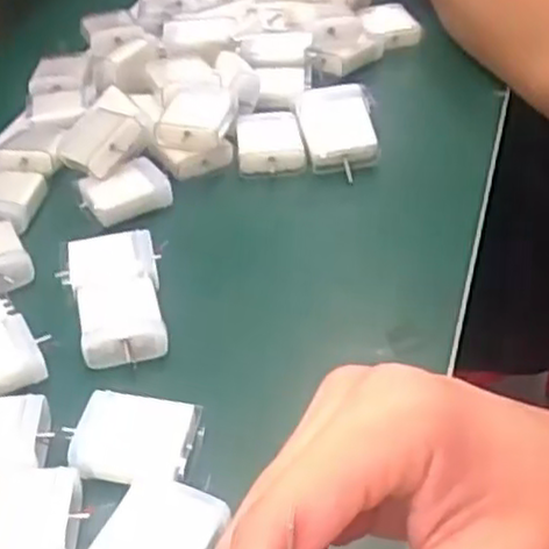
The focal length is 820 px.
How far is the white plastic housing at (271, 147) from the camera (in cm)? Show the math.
Opposite edges: (235, 143), (303, 143)
Actual size ≈ 4.4 cm
Size in pixels = 303 − 235 = 68 px
Distance from the camera = focal length × actual size ÷ size in pixels = 820 × 4.4 ÷ 68 = 53.1 cm
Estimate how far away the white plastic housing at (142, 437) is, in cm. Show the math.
Opposite edges: (73, 430), (192, 450)
Actual size ≈ 5.2 cm
Size in pixels = √((192 − 73)² + (450 − 430)²) = 121 px
Distance from the camera = focal length × actual size ÷ size in pixels = 820 × 5.2 ÷ 121 = 35.2 cm
